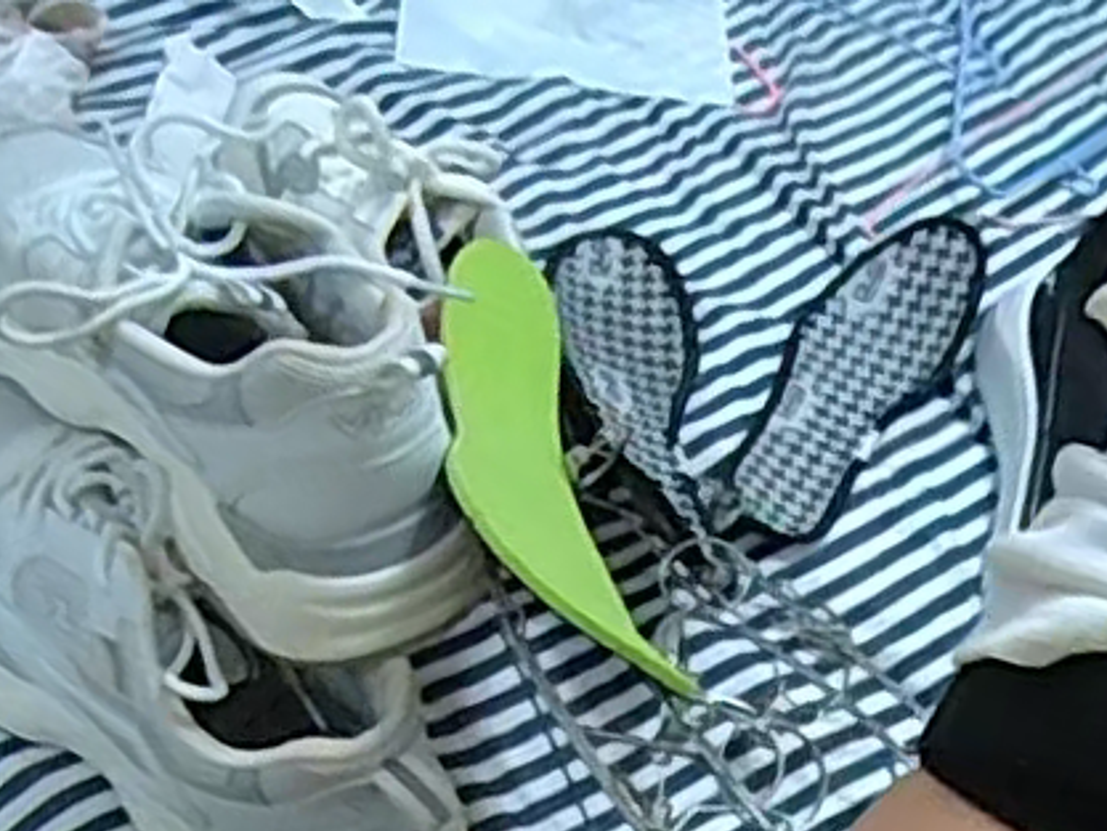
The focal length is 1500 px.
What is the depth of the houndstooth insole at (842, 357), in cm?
72.2
